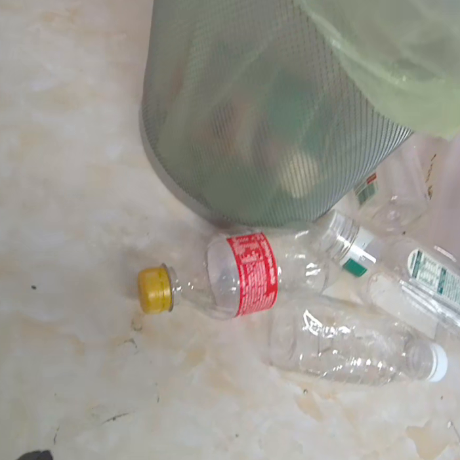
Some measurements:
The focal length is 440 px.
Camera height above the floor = 0.332 m
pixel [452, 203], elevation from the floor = 0.047 m
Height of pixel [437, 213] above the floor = 0.046 m
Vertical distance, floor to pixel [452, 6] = 0.265 m
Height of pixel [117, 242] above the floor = 0.000 m
